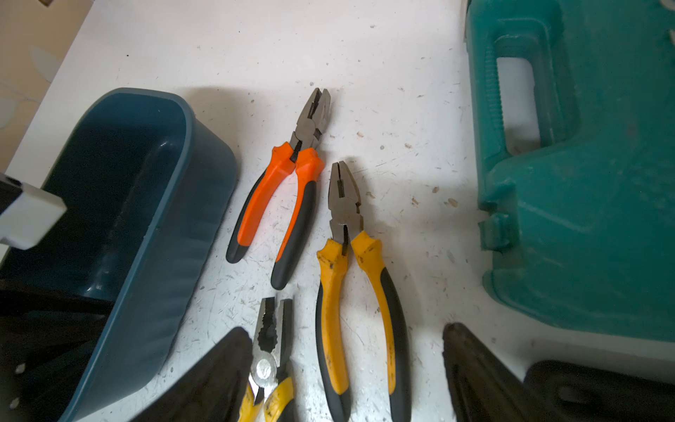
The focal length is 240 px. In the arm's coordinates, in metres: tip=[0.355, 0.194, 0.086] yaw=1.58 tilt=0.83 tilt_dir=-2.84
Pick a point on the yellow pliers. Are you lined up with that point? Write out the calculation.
Yellow pliers: at (343, 191)
Spot straight below the gripper: (376, 320)
Offset right in the picture ~ -0.019 m
Offset up in the picture ~ 0.086 m
Picture right, in the arm's axes = (cos(yaw), sin(yaw)) = (cos(1.58), sin(1.58)) = (-0.009, 1.000)
Picture up, in the arm's axes = (-sin(yaw), cos(yaw)) = (-1.000, -0.009)
Move = offset right * picture right + offset up * picture up = -0.019 * (-0.009, 1.000) + 0.086 * (-1.000, -0.009) = (-0.086, -0.020) m
Target = tip + move = (0.355, 0.194) + (-0.086, -0.020) = (0.269, 0.174) m
Length of the move = sqrt((-0.086)**2 + (-0.020)**2) = 0.088 m
Lined up (within 0.02 m)? 0.088 >= 0.02, so no
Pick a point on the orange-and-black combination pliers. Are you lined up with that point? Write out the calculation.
Orange-and-black combination pliers: at (296, 154)
Spot straight below the gripper: (376, 320)
Offset right in the picture ~ -0.065 m
Offset up in the picture ~ 0.126 m
Picture right, in the arm's axes = (cos(yaw), sin(yaw)) = (cos(1.58), sin(1.58)) = (-0.009, 1.000)
Picture up, in the arm's axes = (-sin(yaw), cos(yaw)) = (-1.000, -0.009)
Move = offset right * picture right + offset up * picture up = -0.065 * (-0.009, 1.000) + 0.126 * (-1.000, -0.009) = (-0.125, -0.066) m
Target = tip + move = (0.355, 0.194) + (-0.125, -0.066) = (0.230, 0.128) m
Length of the move = sqrt((-0.125)**2 + (-0.066)**2) = 0.141 m
Lined up (within 0.02 m)? 0.141 >= 0.02, so no
